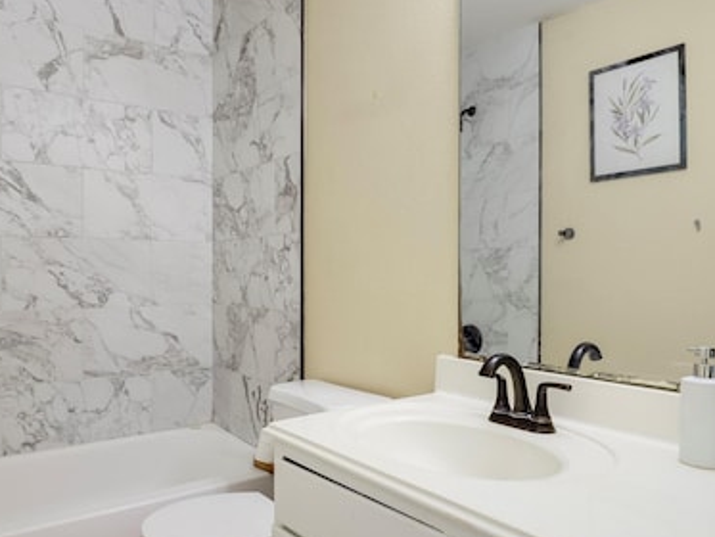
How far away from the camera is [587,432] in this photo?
3.91ft

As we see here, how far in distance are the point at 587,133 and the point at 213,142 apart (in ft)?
6.63

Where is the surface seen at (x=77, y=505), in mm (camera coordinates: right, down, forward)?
(-1190, 1005, 2344)

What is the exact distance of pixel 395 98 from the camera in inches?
70.0

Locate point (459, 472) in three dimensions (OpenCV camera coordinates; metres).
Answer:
(0.22, 0.45, 1.26)

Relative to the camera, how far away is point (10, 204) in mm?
2318

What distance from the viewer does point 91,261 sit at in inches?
98.7

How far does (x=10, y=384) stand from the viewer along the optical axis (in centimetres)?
231

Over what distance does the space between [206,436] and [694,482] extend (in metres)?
2.24

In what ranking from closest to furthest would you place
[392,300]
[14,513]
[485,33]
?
[485,33] → [392,300] → [14,513]

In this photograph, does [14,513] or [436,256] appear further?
[14,513]

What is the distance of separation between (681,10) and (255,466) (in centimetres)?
198

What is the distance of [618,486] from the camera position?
90cm

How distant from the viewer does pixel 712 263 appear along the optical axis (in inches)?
42.9

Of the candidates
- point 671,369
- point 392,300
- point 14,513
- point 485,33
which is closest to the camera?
point 671,369

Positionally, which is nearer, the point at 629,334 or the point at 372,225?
the point at 629,334

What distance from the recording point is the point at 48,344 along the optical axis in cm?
240

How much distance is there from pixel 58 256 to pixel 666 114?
91.9 inches

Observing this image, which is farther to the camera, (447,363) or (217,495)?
(217,495)

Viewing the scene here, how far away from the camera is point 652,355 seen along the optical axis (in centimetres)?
117

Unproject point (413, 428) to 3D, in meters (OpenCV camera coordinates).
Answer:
(0.13, 0.38, 1.33)

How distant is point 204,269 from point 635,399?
216 cm

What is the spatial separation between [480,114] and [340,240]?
28.2 inches
